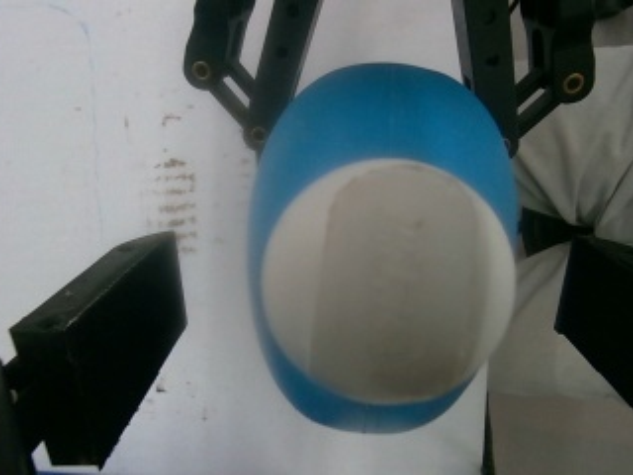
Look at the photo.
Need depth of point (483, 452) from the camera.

32.6 cm.

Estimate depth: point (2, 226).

34.3 cm.

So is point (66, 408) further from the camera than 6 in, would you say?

No.

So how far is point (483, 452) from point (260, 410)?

17.6 cm.

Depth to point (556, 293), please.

44.0 cm.

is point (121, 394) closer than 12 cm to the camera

Yes.

